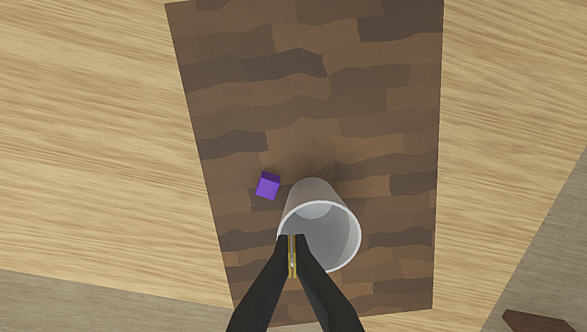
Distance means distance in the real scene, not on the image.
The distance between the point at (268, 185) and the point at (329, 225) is 8.9 cm.
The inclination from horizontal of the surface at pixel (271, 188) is 0 degrees.
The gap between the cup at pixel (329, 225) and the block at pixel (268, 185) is 1.4 cm.
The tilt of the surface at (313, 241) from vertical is 8 degrees.
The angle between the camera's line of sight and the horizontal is 70 degrees.
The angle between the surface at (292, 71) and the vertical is 90 degrees.
